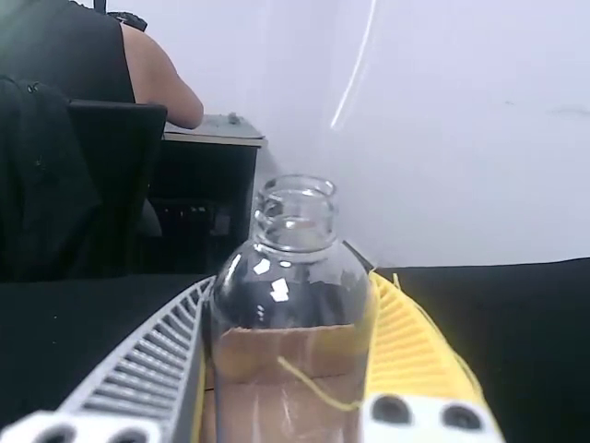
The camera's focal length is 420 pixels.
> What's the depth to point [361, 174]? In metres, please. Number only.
1.247
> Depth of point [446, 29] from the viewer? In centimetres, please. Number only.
94.1
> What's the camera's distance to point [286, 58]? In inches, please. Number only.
60.1
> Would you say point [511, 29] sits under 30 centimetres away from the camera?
No
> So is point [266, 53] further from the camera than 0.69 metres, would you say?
Yes
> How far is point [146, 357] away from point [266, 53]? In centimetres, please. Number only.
157.4
